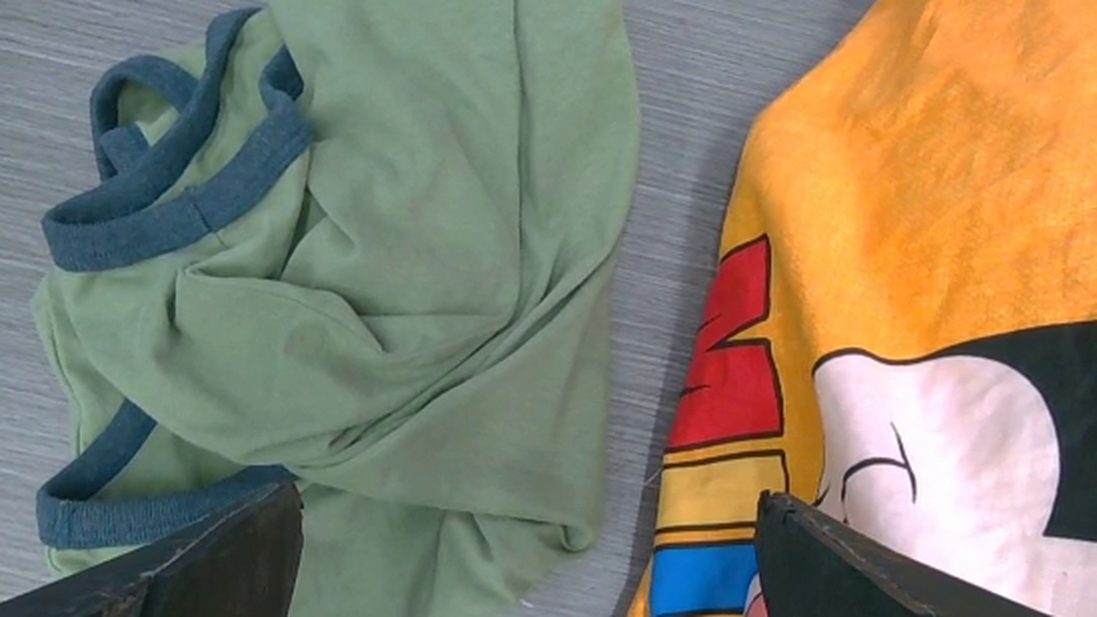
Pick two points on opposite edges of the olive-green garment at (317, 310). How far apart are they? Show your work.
Actual span ~ 22.4 cm
Edge pixels: (34, 310), (610, 310)
Span in the image = 610 - 34 = 576 px
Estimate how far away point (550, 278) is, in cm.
30.7
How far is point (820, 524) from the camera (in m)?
0.12
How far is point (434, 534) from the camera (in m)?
0.30
